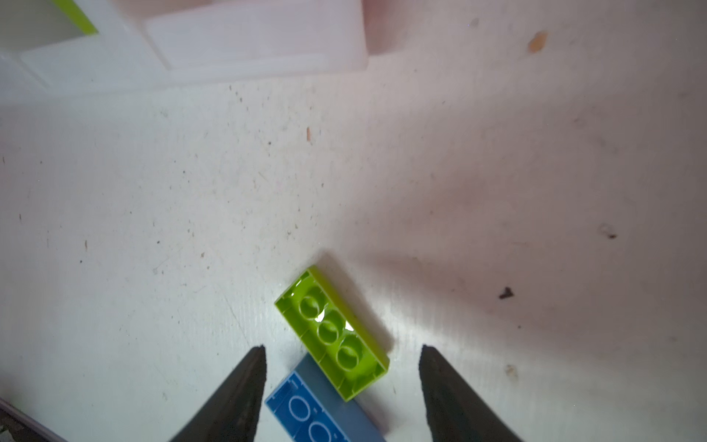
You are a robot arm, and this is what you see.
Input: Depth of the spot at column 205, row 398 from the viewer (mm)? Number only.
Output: 192
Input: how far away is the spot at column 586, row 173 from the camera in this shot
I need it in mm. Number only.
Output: 101
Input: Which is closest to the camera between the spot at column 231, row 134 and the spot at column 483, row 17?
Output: spot at column 483, row 17
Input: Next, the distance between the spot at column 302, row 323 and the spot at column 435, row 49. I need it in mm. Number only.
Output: 150
